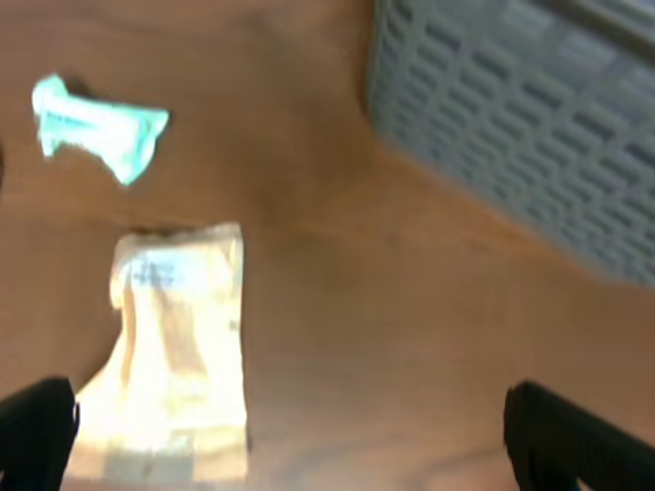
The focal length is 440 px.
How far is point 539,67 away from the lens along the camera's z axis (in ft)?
0.879

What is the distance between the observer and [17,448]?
72mm

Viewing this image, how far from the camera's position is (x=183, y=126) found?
0.457m

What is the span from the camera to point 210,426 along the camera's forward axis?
37.5 centimetres

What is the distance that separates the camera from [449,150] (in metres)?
0.413

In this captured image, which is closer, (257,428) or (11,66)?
(257,428)

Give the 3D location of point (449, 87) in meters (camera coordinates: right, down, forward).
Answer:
(0.088, -0.115, 0.331)

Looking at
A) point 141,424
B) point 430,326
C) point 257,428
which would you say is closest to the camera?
point 141,424

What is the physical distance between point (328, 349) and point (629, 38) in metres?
0.314

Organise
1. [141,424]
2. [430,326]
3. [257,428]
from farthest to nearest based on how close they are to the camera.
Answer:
[430,326] > [257,428] > [141,424]

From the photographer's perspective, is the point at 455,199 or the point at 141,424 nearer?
the point at 141,424

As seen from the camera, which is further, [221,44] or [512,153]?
[221,44]

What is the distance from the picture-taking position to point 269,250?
43.7cm

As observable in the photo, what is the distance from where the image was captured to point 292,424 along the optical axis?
0.399 metres

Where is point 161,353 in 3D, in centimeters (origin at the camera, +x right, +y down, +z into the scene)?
(-13.9, 9.1, 36.0)

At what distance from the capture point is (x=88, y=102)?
39.4cm

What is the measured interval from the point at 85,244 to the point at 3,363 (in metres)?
0.129

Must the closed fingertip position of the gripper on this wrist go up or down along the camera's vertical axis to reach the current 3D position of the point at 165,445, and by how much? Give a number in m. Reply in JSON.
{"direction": "down", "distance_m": 0.132}

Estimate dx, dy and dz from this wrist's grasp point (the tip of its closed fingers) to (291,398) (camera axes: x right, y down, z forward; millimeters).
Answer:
(-25, 107, 310)

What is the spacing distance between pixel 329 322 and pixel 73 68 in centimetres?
38.6

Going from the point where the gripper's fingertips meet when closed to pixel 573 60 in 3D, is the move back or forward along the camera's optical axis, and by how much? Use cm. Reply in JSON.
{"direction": "forward", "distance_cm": 15.5}

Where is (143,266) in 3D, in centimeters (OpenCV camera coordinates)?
(-15.7, 1.8, 36.6)

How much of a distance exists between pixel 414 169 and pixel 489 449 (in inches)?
11.03

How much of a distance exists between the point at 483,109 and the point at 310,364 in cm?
26.1

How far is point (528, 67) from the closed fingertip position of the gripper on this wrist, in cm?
26.0

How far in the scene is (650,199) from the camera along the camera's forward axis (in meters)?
0.315

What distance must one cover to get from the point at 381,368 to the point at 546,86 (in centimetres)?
27.0
